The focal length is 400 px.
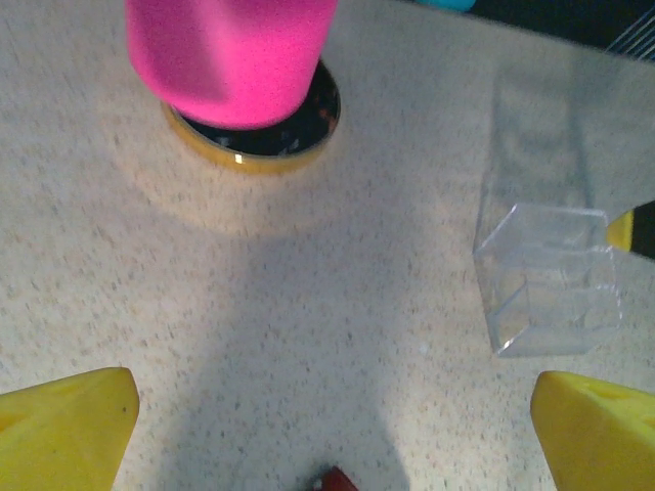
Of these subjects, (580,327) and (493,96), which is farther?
(493,96)

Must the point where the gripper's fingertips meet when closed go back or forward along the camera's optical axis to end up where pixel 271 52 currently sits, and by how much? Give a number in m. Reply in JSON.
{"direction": "forward", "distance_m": 0.057}

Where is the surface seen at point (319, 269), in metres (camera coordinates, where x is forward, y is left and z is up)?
(0.318, 0.006, -0.020)

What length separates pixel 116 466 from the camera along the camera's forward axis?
8.7cm

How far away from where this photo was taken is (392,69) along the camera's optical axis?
1.428ft

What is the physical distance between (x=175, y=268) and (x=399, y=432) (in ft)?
0.66

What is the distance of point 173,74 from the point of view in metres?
0.16

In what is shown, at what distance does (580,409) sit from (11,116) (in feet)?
1.22

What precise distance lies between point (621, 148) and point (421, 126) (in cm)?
30.8

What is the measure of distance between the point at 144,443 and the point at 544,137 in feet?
1.66

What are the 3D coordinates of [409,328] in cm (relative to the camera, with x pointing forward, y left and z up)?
(32.3, -6.7, -6.8)

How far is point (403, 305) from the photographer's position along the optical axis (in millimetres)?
330

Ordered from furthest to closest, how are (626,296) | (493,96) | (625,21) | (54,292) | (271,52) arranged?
(625,21) > (493,96) > (626,296) > (54,292) > (271,52)

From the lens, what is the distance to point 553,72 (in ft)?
1.76

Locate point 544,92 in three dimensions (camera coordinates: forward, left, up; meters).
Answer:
(0.511, -0.282, 0.198)

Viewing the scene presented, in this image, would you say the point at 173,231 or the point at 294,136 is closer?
the point at 173,231

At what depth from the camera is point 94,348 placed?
249 millimetres

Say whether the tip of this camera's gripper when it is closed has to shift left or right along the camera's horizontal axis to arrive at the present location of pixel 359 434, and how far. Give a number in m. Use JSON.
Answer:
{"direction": "right", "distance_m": 0.022}

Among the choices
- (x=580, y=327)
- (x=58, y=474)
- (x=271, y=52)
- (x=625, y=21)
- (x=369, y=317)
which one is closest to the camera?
(x=58, y=474)

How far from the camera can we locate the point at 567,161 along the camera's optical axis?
473mm

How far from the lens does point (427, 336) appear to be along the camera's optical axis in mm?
326

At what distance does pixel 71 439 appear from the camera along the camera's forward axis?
0.235 feet

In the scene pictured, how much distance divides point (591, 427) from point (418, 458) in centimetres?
24.7

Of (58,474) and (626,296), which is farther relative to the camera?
(626,296)

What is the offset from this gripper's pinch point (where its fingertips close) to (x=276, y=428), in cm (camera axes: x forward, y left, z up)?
(17.2, 3.5, -8.8)

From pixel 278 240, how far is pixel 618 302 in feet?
1.12

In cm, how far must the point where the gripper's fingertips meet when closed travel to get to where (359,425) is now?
21.3
